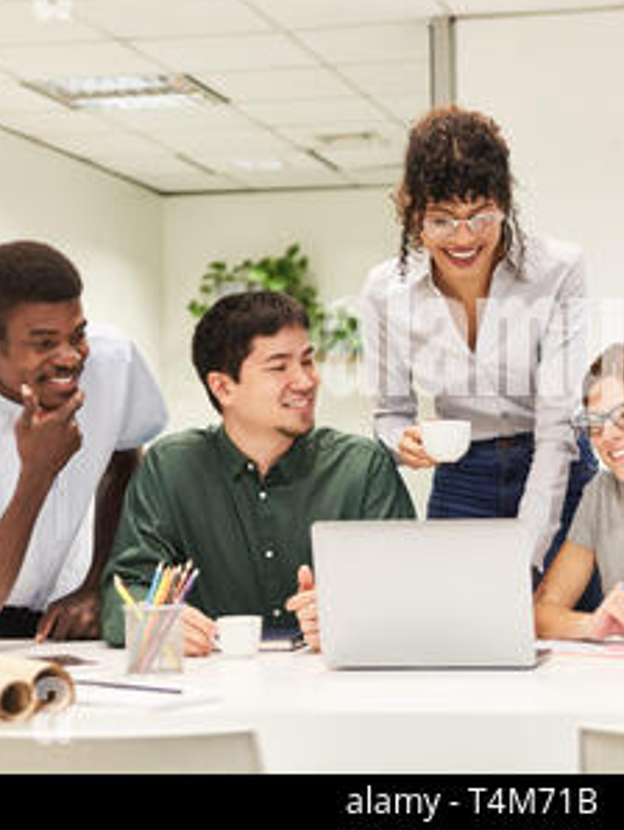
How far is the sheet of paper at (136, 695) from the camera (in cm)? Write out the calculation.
Opposite edges: (74, 689), (217, 698)
Actual size ≈ 16.4 cm
Size in pixels = sqrt((217 - 74)^2 + (698 - 689)^2) = 143 px
Focal length ≈ 1350 px
Distance = focal length * actual size / size in pixels = 1350 * 16.4 / 143 = 154.8 cm
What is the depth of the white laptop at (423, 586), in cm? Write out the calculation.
Opposite edges: (314, 591), (533, 591)
Actual size ≈ 27.6 cm
Size in pixels = 533 - 314 = 219 px
Distance = focal length * actual size / size in pixels = 1350 * 27.6 / 219 = 170.1 cm
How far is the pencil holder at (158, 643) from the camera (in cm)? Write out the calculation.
Opposite edges: (154, 605), (154, 674)
Actual size ≈ 8.8 cm
Size in pixels = 674 - 605 = 69 px
Distance = focal length * actual size / size in pixels = 1350 * 8.8 / 69 = 172.2 cm
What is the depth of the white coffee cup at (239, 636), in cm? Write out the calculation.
Opposite edges: (216, 635), (262, 635)
Actual size ≈ 6.2 cm
Size in pixels = 262 - 216 = 46 px
Distance = focal length * actual size / size in pixels = 1350 * 6.2 / 46 = 182.0 cm
